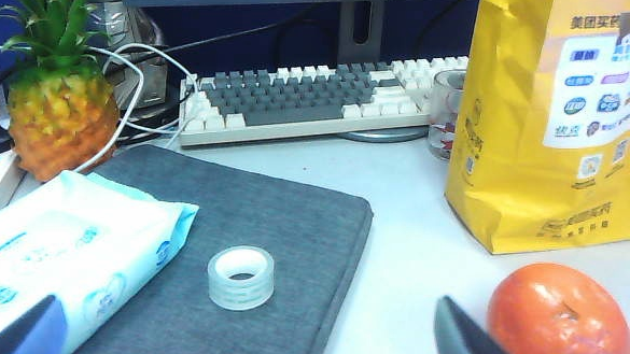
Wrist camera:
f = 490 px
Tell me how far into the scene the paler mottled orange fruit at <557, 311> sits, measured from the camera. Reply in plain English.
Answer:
The depth of the paler mottled orange fruit at <557, 311> is 26.8 cm.
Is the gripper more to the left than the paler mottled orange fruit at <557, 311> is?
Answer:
Yep.
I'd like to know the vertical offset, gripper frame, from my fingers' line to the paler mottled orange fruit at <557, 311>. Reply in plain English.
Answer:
According to the wrist camera, the paler mottled orange fruit at <557, 311> sits relative to the claw's center line at 14.9 cm down.
